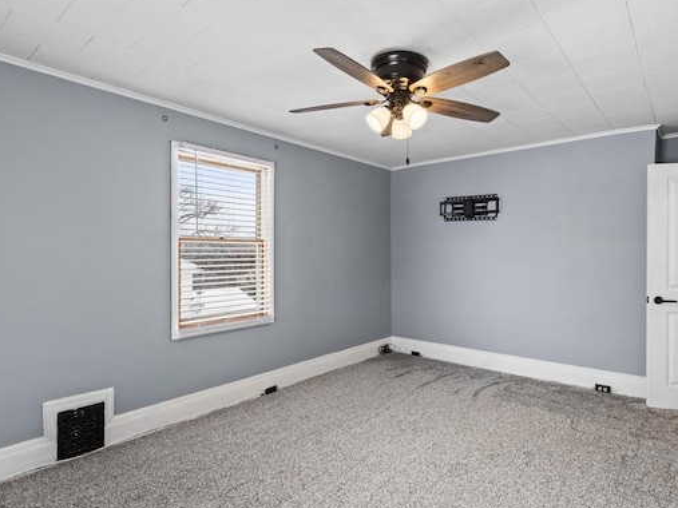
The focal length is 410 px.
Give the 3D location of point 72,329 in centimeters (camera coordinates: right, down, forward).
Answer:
(-174, 50, 285)

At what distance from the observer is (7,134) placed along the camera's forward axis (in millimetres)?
2600

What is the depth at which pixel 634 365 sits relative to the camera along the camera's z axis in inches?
143

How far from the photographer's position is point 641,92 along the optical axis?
277 cm

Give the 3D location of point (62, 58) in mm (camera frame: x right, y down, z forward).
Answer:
(-1633, -1163, 2578)

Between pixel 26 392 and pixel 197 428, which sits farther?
pixel 197 428

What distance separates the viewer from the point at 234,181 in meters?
3.78

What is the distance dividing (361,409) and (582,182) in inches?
120

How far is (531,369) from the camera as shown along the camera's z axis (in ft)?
13.9

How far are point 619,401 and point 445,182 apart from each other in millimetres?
2888

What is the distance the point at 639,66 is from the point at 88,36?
3.16 meters

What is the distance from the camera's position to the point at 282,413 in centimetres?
342

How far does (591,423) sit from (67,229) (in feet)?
13.1

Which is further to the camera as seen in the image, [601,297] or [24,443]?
[601,297]

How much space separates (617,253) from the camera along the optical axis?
12.3ft

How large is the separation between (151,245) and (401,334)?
3.28 m

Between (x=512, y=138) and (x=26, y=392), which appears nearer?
(x=26, y=392)

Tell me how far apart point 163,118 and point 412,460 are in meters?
3.06

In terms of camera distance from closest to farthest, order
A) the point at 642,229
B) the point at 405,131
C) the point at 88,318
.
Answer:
the point at 405,131 < the point at 88,318 < the point at 642,229

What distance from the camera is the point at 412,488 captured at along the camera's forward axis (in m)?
2.30

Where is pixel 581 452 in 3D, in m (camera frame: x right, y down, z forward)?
(1.60, 1.32, 2.61)

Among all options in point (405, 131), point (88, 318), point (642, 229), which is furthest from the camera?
point (642, 229)

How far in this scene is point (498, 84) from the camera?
8.86 feet
